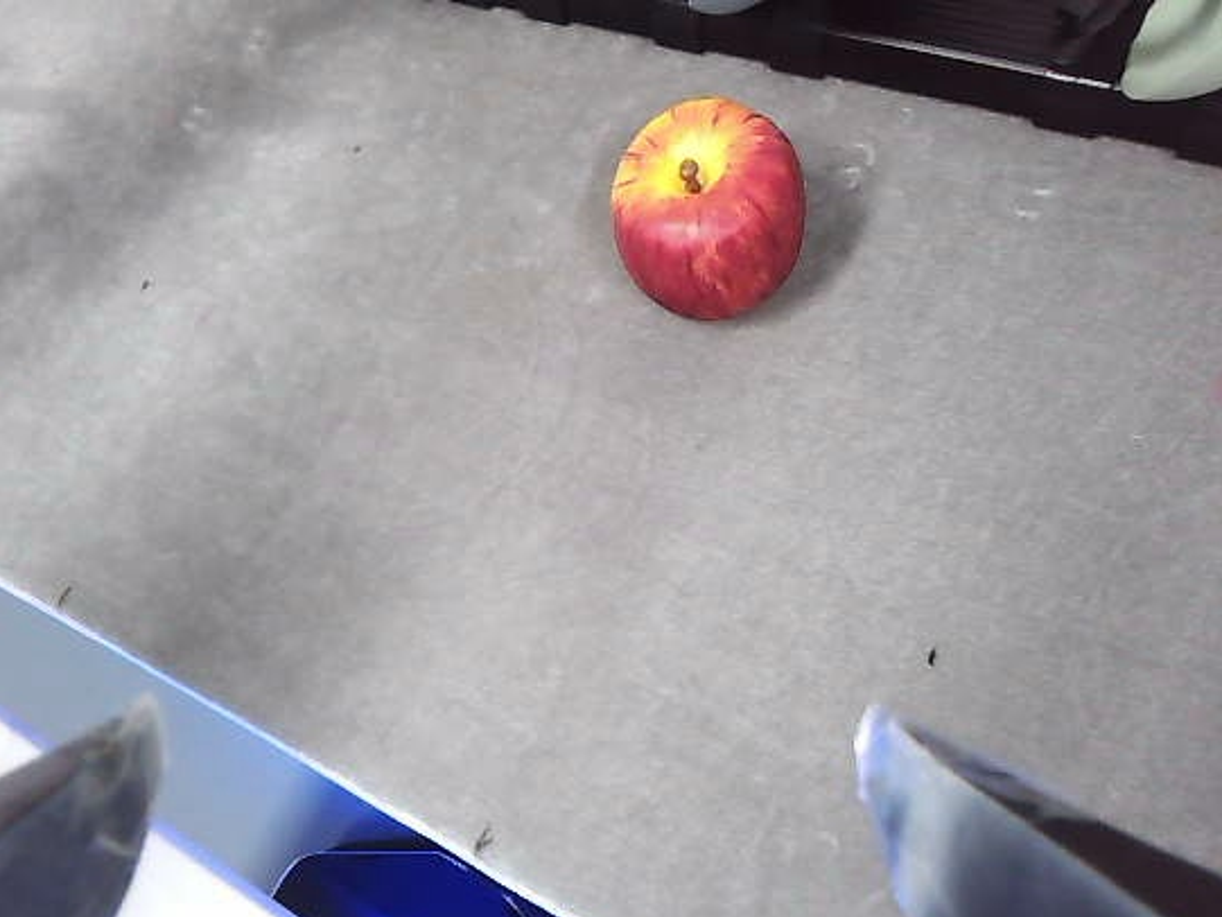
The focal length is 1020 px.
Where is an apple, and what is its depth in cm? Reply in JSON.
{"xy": [710, 206], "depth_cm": 34.8}
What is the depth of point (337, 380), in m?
0.443
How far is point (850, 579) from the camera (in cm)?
35.2
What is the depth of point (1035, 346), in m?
0.363
